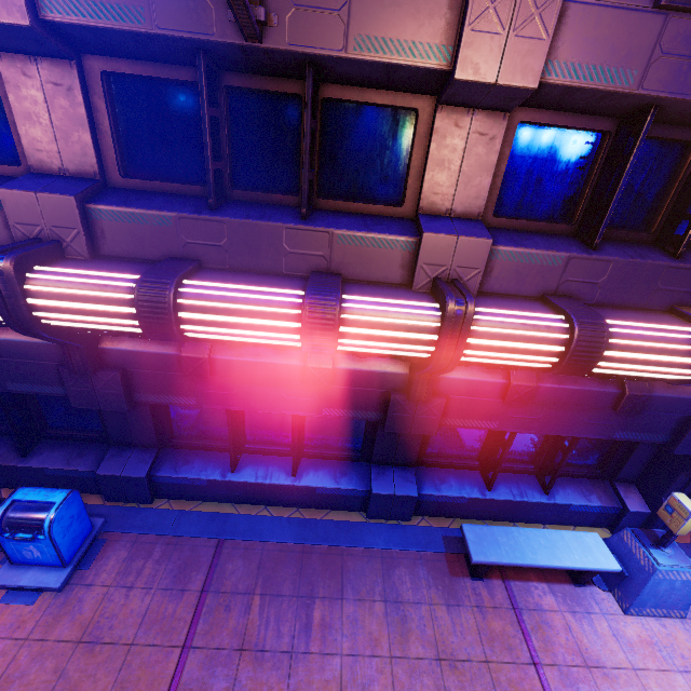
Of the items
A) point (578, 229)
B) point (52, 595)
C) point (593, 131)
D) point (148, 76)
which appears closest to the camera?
point (148, 76)

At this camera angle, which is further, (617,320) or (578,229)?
(578,229)

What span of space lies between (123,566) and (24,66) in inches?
273

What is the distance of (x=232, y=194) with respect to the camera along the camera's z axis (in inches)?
182

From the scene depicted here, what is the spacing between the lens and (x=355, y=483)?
6.66 metres

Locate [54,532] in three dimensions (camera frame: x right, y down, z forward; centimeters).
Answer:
(-428, 276, 509)

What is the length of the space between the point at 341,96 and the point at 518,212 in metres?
2.83

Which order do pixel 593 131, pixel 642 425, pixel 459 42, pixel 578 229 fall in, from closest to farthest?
1. pixel 459 42
2. pixel 593 131
3. pixel 578 229
4. pixel 642 425

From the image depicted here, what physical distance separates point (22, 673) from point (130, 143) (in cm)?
694

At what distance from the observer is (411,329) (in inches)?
159

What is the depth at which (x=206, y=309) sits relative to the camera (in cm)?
394

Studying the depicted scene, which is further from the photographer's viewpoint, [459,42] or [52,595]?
[52,595]

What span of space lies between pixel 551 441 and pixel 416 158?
225 inches

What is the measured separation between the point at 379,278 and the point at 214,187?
7.74 ft

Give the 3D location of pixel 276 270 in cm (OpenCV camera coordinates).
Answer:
(-91, -99, 457)

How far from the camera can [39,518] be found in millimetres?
5078

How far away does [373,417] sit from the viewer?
18.8ft

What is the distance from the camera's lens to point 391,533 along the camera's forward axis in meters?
6.53

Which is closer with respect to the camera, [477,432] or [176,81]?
[176,81]

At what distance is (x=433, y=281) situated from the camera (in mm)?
4461

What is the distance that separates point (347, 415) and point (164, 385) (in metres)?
2.94

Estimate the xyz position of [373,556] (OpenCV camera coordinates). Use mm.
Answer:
(489, 3752, 6141)

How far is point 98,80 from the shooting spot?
4051 millimetres
